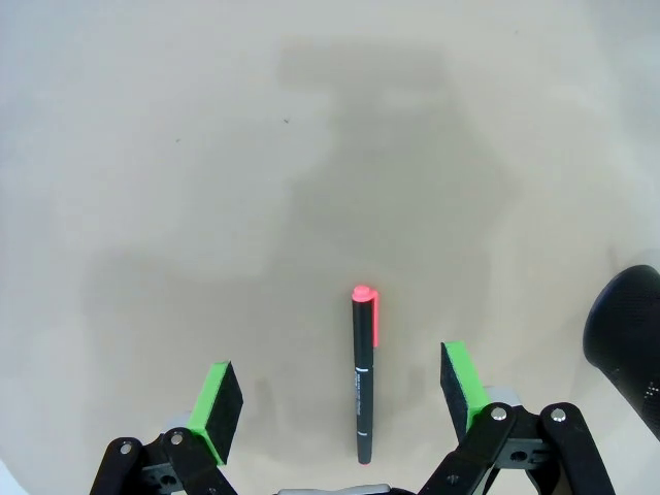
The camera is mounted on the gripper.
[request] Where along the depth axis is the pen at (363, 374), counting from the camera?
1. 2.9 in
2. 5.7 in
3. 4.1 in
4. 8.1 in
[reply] 4.
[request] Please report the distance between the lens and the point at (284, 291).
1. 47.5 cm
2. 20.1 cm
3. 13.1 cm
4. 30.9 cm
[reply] 2.
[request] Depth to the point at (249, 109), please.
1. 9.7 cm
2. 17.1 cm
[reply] 2.
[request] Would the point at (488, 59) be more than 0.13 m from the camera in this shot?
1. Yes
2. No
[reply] 1.
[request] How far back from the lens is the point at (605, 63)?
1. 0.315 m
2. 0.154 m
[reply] 2.
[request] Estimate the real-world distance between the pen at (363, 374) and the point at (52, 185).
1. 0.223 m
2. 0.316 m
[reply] 1.
